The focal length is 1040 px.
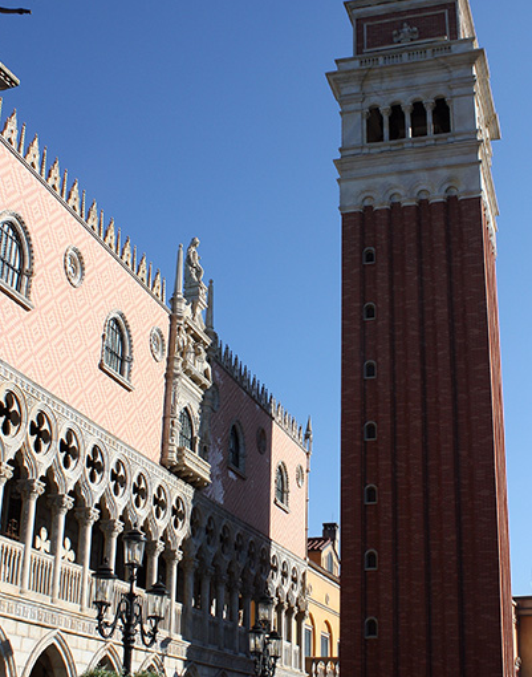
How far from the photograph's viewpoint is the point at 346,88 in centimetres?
3199

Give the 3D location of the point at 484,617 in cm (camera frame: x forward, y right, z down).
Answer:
(2530, 526, 671)

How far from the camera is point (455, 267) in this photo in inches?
1147

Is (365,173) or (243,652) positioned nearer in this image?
(243,652)

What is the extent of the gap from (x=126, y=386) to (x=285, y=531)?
11575 mm

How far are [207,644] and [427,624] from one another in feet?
18.4

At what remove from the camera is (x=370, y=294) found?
2965 centimetres

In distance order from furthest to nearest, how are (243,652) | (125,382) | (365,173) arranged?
(365,173) > (243,652) > (125,382)

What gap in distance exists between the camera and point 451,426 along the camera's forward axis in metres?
27.3

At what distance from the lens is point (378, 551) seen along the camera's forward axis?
2679 cm

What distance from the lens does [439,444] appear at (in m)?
27.3

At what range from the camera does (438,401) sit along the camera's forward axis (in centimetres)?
2774

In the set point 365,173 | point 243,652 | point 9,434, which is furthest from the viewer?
point 365,173

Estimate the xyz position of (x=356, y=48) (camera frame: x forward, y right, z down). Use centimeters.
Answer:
(3303, 289, -928)

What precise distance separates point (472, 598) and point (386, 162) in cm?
1266

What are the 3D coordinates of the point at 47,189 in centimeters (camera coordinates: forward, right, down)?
(1837, -388, -265)

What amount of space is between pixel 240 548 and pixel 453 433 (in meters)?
6.26

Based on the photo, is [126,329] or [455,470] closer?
[126,329]

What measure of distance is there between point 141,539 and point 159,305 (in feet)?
33.2

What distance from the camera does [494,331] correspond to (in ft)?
101

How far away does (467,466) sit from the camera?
2673 cm

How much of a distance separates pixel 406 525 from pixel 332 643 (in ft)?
45.1

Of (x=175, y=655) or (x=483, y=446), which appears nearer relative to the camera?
(x=175, y=655)
